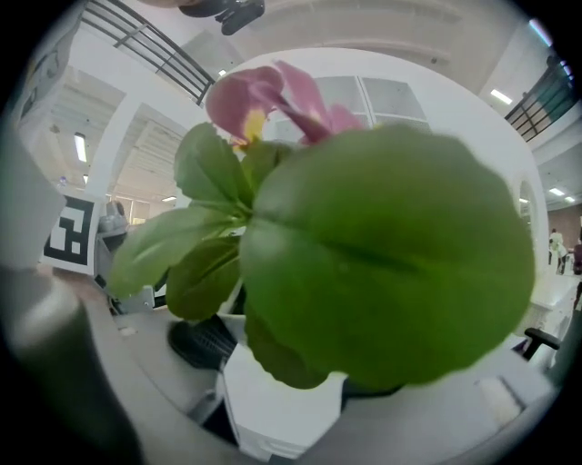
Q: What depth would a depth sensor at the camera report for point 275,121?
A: Its depth is about 0.506 m.
